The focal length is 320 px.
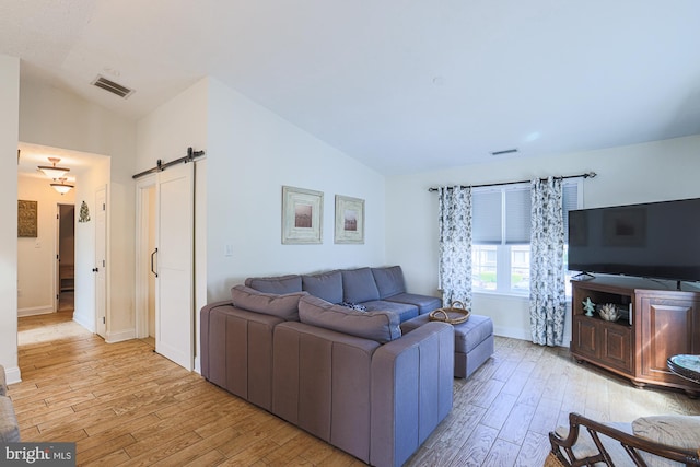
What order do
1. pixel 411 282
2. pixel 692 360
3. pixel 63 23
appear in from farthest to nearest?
pixel 411 282 → pixel 63 23 → pixel 692 360

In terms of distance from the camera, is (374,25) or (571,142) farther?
(571,142)

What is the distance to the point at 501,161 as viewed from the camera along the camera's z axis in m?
4.51

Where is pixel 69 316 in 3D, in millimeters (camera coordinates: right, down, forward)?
(-4774, 1414, 5473)

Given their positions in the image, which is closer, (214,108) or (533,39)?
(533,39)

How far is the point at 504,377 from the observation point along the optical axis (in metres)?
3.18

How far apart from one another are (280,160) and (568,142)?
339 cm

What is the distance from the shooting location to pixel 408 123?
12.2 feet

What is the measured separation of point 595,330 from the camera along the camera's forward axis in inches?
133

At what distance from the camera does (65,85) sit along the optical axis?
142 inches

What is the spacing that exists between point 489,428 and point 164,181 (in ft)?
12.8

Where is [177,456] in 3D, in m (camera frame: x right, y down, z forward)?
(-1.06, 1.37, 1.98)

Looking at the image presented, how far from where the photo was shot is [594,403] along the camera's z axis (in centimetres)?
270

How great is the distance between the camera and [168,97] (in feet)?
11.8

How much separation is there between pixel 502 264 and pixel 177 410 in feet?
13.8

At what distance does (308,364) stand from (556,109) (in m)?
3.23

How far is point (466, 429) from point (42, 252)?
7138 millimetres

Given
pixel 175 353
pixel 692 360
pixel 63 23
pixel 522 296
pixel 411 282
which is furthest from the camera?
pixel 411 282

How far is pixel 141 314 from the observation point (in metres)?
4.34

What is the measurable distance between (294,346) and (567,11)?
111 inches

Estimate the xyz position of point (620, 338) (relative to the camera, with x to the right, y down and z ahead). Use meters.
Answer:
(2.64, 1.02, 3.14)

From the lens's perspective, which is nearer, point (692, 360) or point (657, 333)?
point (692, 360)

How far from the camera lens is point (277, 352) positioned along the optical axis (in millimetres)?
2307
